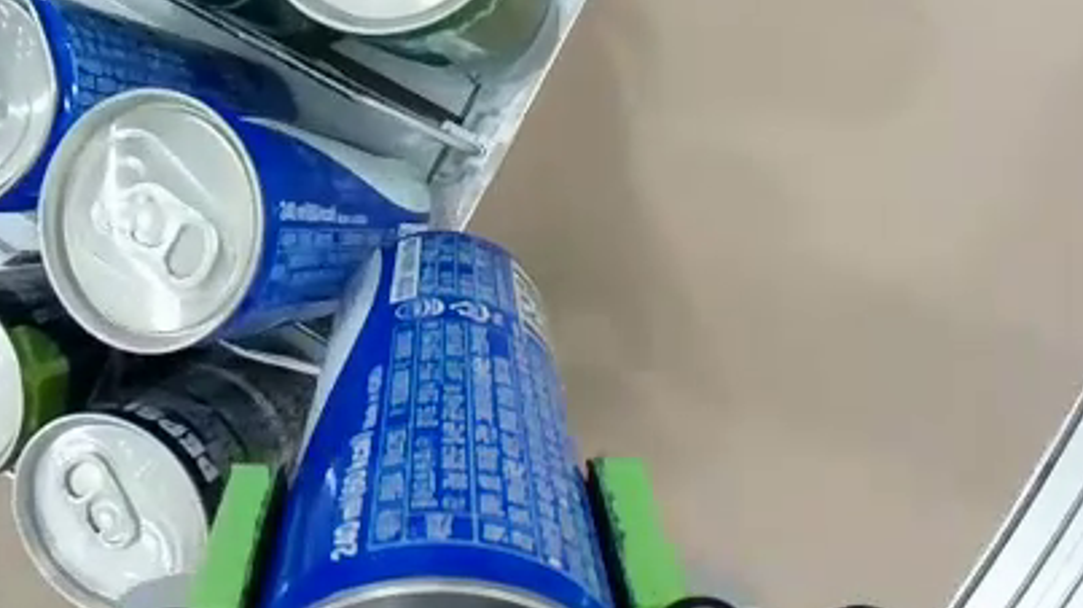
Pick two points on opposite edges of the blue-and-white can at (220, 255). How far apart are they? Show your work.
Physical size ≈ 4.6 cm
Edge pixels: (194, 343), (261, 118)
Size in pixels = √((261 - 194)² + (343 - 118)²) = 235 px
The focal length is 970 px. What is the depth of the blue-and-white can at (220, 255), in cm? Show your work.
Depth = focal length × physical size / size in pixels = 970 × 4.6 / 235 = 19.0 cm
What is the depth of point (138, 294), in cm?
18.3
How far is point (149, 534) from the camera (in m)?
0.209
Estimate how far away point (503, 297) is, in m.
0.182
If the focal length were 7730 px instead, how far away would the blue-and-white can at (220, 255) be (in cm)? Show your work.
Depth = focal length × physical size / size in pixels = 7730 × 4.6 / 235 = 151.3 cm
